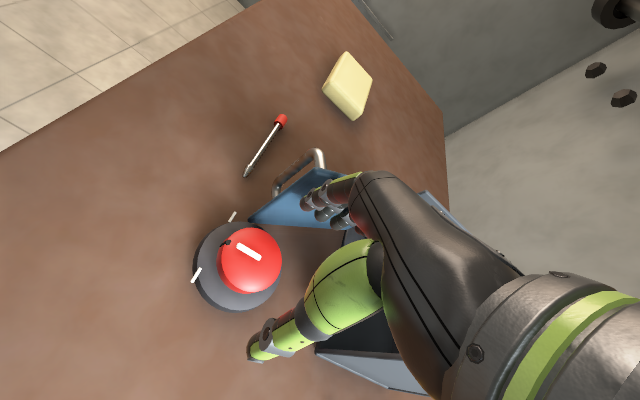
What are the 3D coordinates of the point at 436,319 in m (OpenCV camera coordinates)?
(0.031, 0.032, 0.067)

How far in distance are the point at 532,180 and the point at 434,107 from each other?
31.31 inches

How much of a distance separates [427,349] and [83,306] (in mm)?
256

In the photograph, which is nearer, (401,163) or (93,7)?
(401,163)

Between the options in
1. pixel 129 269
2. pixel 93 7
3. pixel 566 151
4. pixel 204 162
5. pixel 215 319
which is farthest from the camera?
pixel 566 151

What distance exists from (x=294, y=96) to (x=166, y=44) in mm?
1281

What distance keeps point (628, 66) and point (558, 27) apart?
0.41 m

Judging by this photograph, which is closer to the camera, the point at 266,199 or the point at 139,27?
the point at 266,199

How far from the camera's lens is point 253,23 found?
473mm

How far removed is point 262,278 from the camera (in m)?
0.25

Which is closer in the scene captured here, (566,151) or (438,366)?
(438,366)

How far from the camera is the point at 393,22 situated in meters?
1.67

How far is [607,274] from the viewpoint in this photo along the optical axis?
91.8cm

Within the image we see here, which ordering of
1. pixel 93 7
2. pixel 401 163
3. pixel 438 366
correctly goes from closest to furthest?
pixel 438 366 → pixel 401 163 → pixel 93 7

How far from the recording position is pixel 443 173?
80.1 cm

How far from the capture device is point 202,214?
0.929 feet

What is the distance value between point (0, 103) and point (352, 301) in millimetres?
1334

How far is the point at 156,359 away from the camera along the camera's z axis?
0.702 feet

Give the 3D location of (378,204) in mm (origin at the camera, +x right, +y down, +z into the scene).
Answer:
(26, 2, 111)

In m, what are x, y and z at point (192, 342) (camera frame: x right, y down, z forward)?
(-0.118, 0.132, 0.234)

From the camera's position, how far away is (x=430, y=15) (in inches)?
62.52

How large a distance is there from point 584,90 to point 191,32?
7.382 ft

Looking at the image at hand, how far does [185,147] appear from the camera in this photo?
300mm
